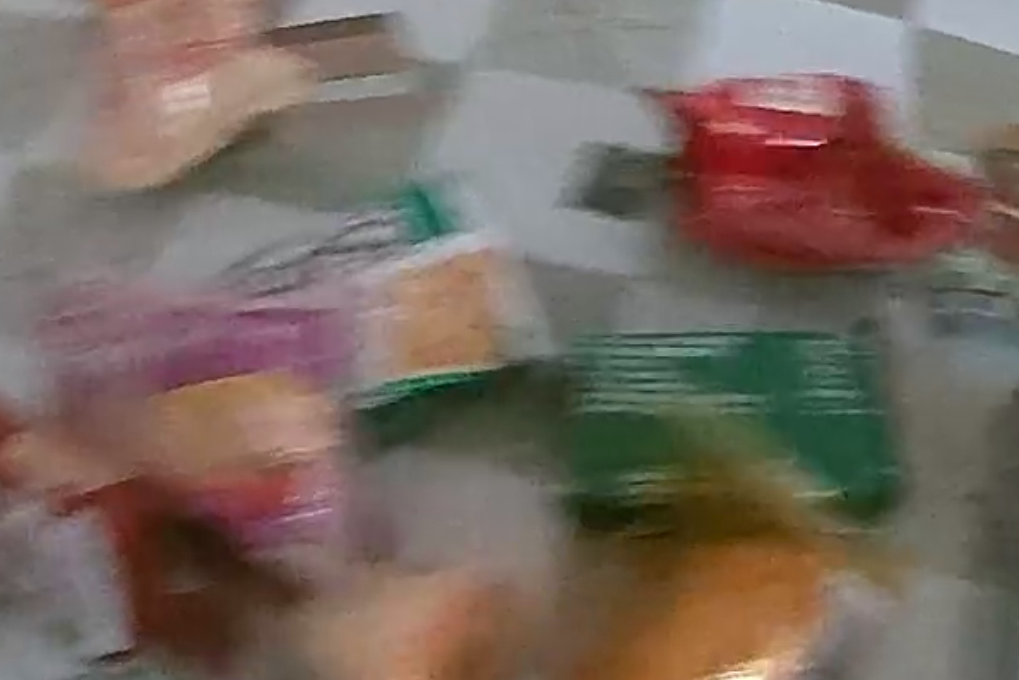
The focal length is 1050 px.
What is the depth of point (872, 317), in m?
0.276
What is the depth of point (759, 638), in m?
0.193
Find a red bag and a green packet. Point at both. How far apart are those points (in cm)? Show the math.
Red bag: pixel (795, 168), depth ≈ 23.5 cm
Green packet: pixel (804, 393), depth ≈ 23.8 cm
Offset across the image ≈ 5.2 cm
Depth offset = 23.8 − 23.5 = 0.3 cm
Distance = √(offset across the image² + depth offset²) = √(5.2² + 0.3²) = 5.2 cm
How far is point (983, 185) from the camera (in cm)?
29.7
